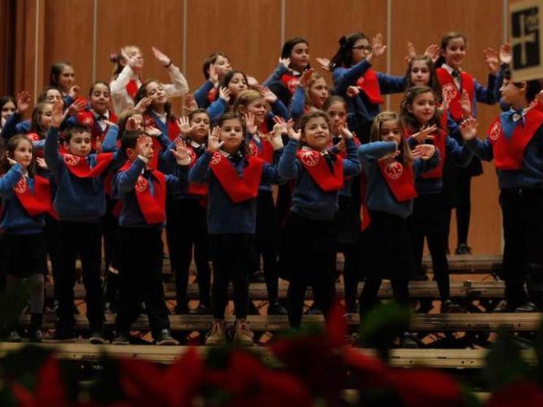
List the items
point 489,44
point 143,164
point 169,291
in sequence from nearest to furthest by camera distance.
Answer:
point 143,164
point 169,291
point 489,44

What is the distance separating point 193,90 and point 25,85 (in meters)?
1.64

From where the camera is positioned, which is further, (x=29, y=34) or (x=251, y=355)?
(x=29, y=34)

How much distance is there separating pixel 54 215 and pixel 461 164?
2.37m

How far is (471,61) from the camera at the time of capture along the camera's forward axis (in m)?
18.5

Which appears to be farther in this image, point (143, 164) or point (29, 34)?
point (29, 34)

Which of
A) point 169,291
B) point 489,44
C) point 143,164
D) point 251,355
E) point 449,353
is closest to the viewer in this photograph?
point 251,355

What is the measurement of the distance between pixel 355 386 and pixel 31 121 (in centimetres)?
1309

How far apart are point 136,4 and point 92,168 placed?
8.48 m

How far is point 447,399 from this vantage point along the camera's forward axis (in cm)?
178

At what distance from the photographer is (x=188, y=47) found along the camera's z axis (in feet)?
67.4

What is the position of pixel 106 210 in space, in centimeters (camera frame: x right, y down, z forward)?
(-96, 4, 1366)

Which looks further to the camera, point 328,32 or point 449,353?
point 328,32

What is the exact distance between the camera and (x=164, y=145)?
1372 centimetres

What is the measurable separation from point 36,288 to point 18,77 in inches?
734

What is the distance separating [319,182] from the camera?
11.6 meters

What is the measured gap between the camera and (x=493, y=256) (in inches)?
525

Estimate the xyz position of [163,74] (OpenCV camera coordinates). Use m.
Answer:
(-0.94, -1.12, 20.36)

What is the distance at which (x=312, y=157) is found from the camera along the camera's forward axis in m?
11.8

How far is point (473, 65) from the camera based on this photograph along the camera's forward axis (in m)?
18.5

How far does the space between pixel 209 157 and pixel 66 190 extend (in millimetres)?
989

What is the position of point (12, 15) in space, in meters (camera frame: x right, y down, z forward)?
(-2.34, -1.70, 21.20)

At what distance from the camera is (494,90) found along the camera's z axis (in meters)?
14.3
